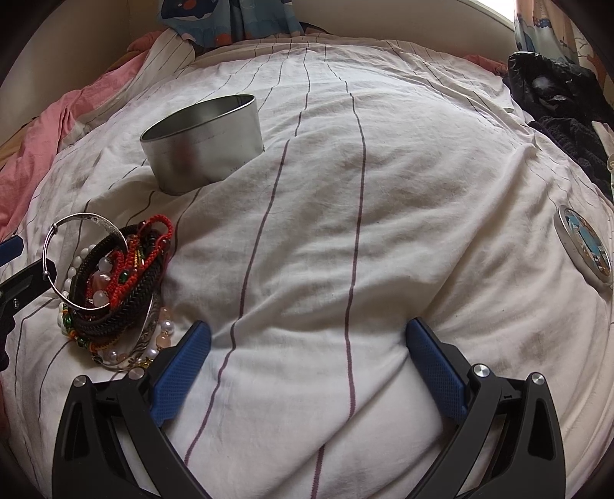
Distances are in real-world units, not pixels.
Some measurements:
[INFO] pixel x=380, y=191 / pixel x=120, y=185 distance: 0.193 meters
[INFO] pixel x=380, y=191 distance to camera: 0.136 meters
[INFO] pixel x=266, y=93 vs pixel x=257, y=161 closest: pixel x=257, y=161
[INFO] less depth (pixel x=313, y=387 vs pixel x=337, y=166): pixel x=313, y=387
[INFO] depth of pixel x=120, y=185: 0.136 meters
[INFO] range to pixel x=403, y=267: 0.109 meters
[INFO] pixel x=313, y=387 → pixel x=266, y=93 length: 0.341 meters
